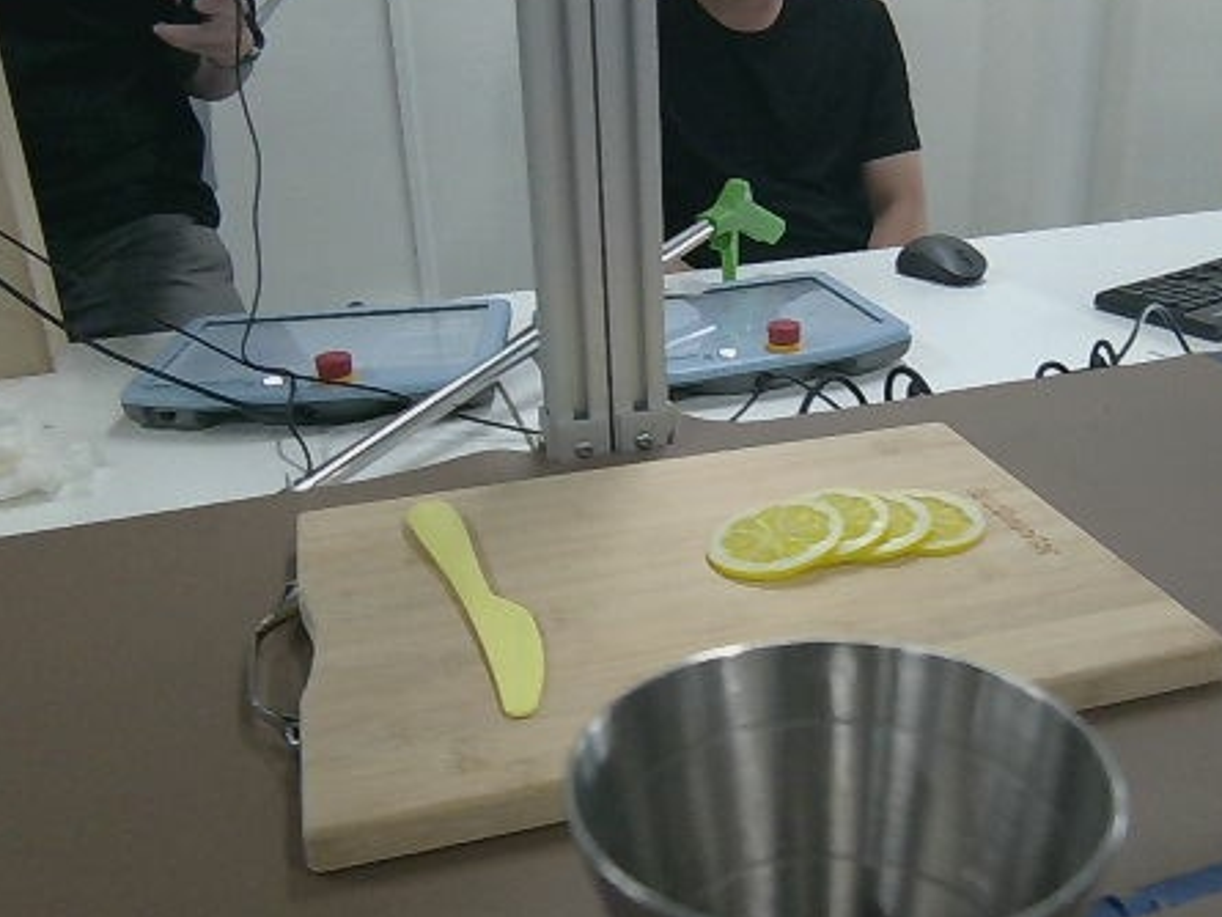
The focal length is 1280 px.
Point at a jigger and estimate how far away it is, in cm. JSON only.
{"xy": [849, 844], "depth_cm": 14.5}
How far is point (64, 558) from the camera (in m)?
0.591
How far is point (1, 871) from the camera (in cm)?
39.9
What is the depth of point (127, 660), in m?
0.508
